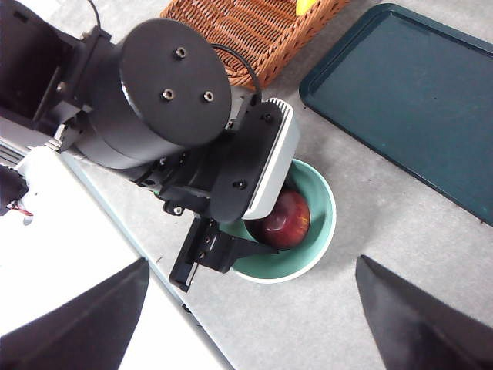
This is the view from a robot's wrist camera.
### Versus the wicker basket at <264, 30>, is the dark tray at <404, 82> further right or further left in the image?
Right

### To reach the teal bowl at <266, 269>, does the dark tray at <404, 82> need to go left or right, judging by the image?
Left

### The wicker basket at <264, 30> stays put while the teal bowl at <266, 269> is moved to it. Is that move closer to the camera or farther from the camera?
Farther

